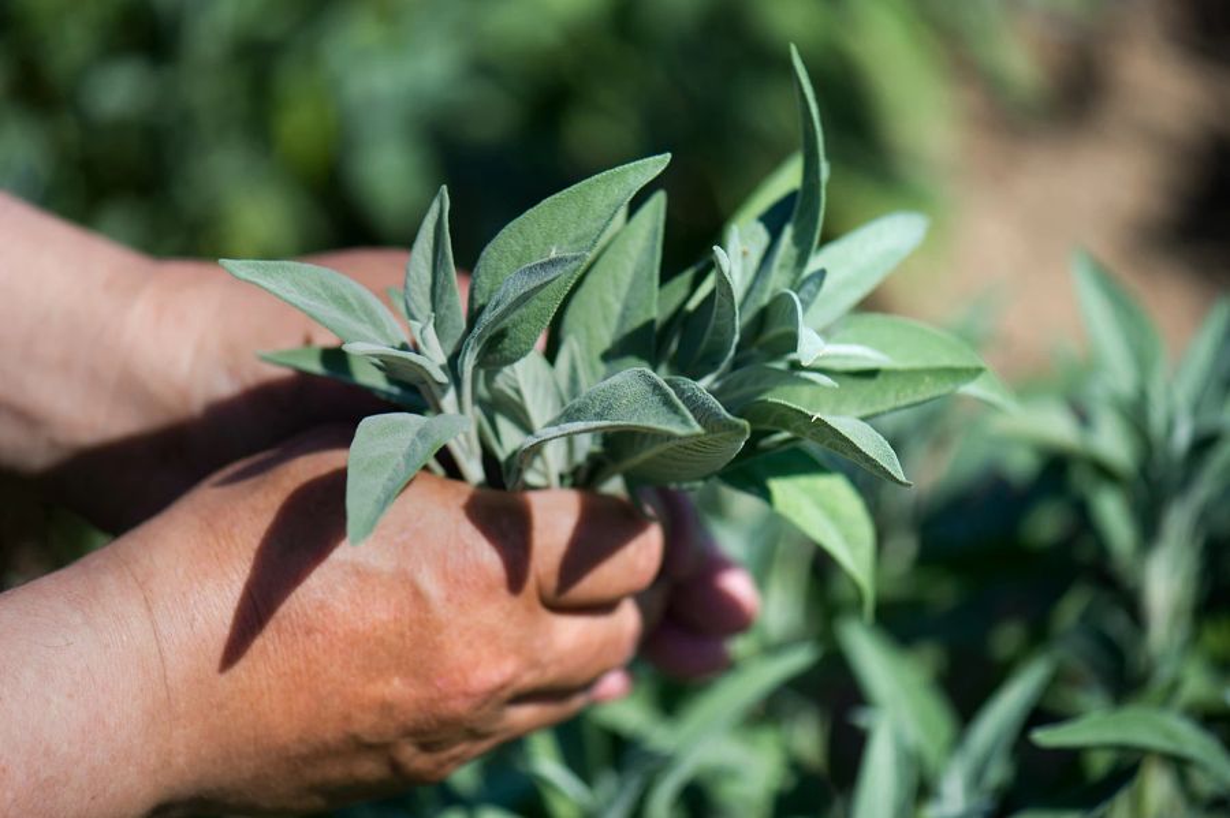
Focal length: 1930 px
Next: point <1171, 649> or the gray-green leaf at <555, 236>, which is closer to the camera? The gray-green leaf at <555, 236>, by the look of it.
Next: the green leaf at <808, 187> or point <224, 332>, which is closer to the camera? The green leaf at <808, 187>, by the look of it.
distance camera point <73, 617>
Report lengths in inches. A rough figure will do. 23 in from the camera.
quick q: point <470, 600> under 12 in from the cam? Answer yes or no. No
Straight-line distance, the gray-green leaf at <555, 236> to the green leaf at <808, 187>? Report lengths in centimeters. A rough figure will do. They're about 9 cm apart.
